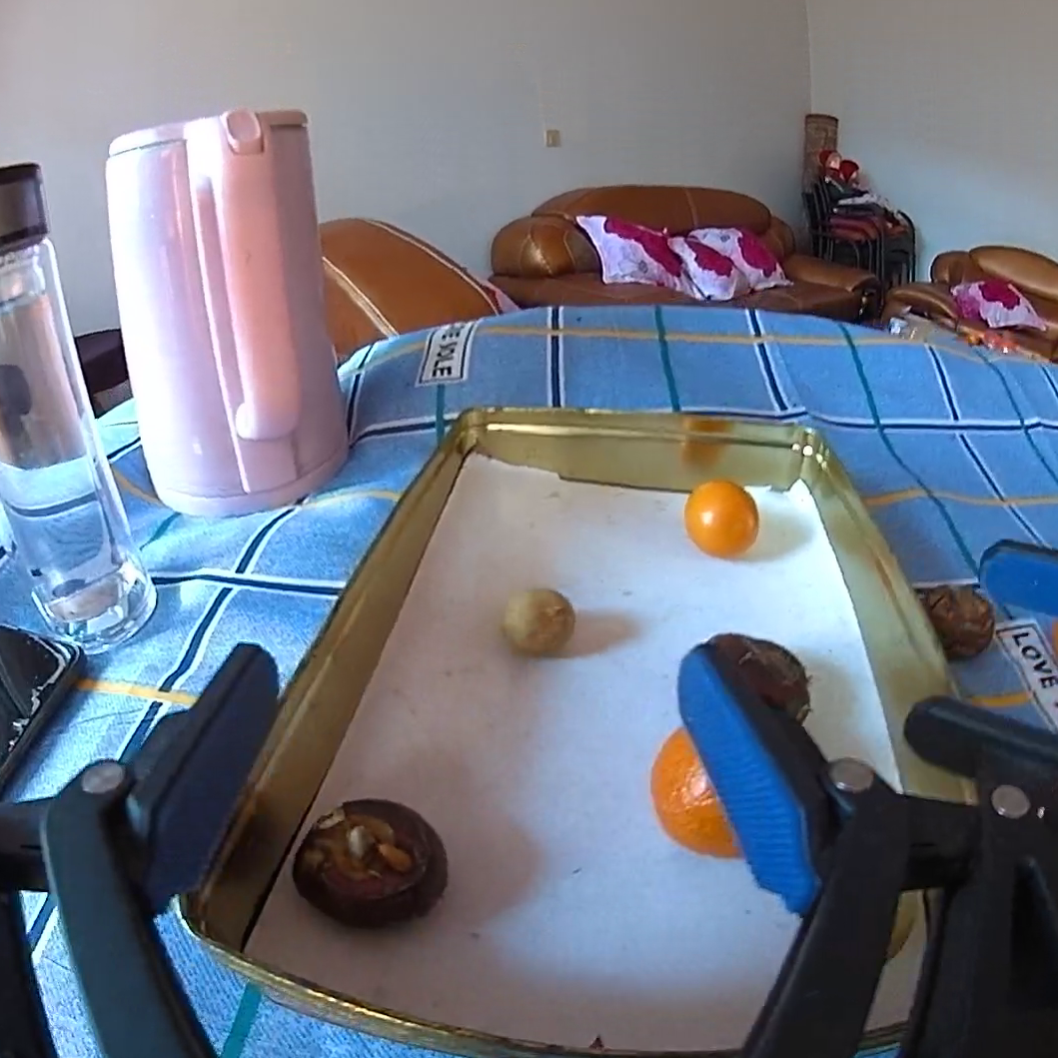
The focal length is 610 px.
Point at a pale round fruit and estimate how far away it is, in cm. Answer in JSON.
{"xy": [538, 622], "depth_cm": 22.0}
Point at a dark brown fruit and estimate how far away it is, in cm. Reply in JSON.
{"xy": [768, 672], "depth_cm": 17.1}
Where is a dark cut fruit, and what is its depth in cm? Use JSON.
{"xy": [371, 862], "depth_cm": 13.0}
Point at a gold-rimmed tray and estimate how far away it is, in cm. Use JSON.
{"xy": [394, 528], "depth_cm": 23.5}
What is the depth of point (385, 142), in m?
2.201
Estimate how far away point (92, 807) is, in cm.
6.6
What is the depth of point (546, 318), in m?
0.437
